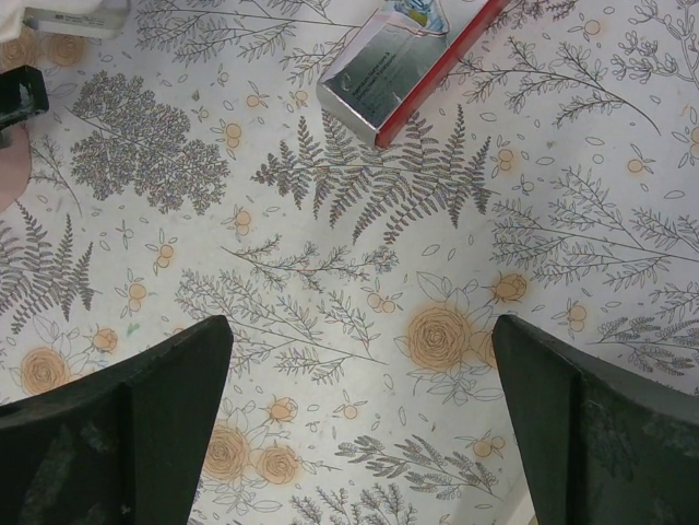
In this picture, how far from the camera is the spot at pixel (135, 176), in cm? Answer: 33.8 cm.
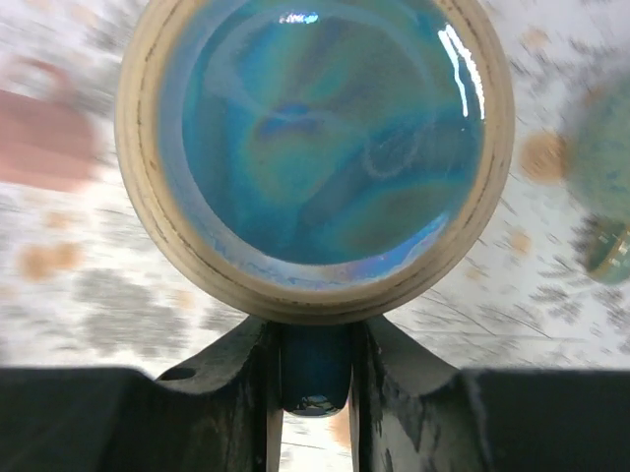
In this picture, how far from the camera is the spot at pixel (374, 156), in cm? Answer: 8.5 cm.
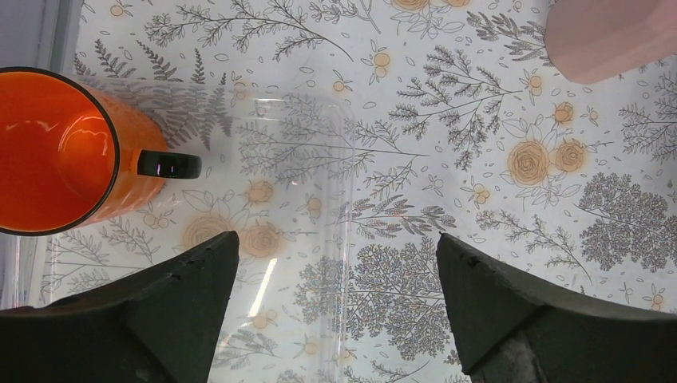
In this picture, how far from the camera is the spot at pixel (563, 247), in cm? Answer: 31.0 cm.
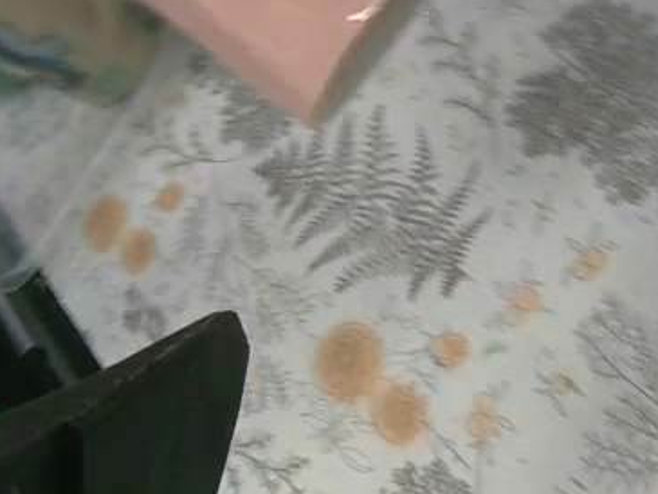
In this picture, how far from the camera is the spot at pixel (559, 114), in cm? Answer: 36.8 cm.
